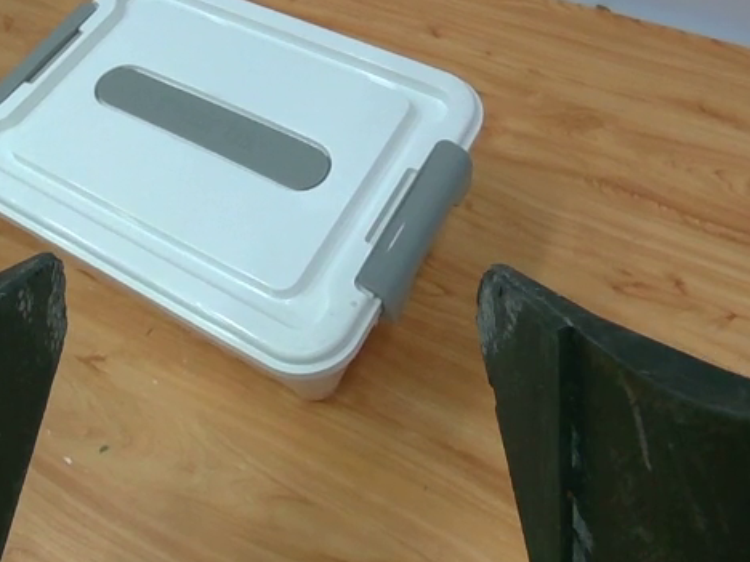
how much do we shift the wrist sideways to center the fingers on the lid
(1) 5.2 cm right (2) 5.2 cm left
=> 2
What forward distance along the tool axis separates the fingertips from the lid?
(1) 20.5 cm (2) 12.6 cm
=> 1
